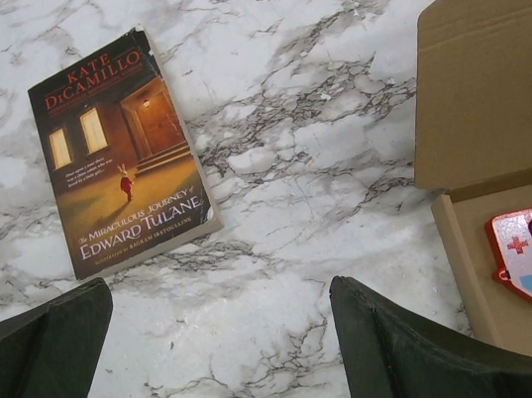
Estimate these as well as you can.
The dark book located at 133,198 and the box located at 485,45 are 10.1 in apart.
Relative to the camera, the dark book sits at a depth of 12.5 in.
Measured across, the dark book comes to 5.1 in.
